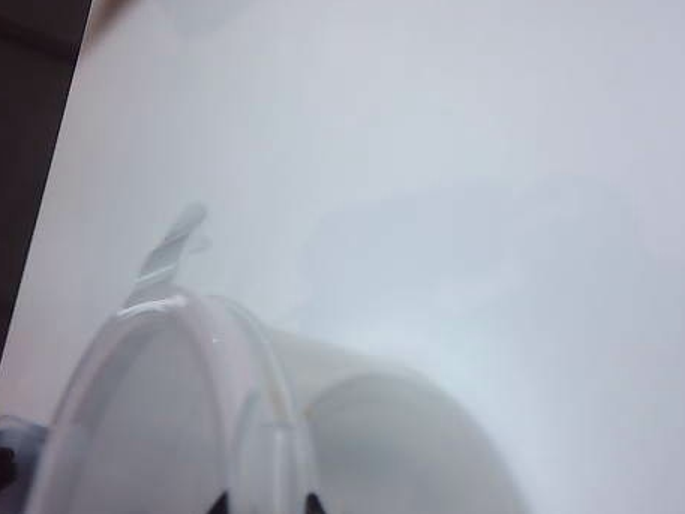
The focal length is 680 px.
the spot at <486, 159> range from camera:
0.214 metres.
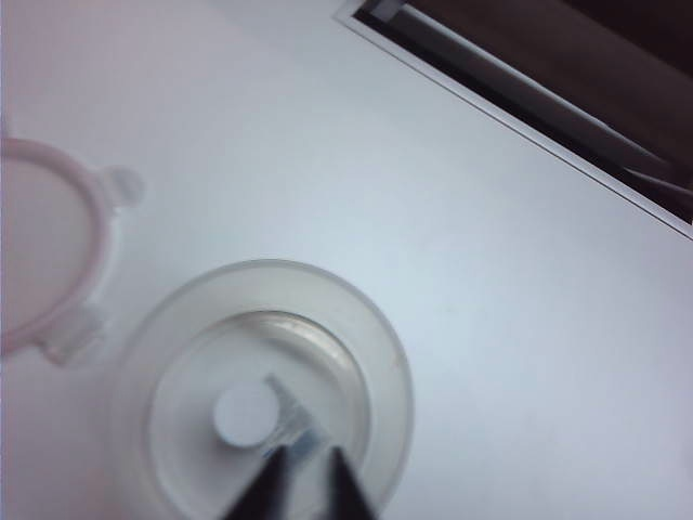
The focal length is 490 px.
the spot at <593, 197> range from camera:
0.438 metres.
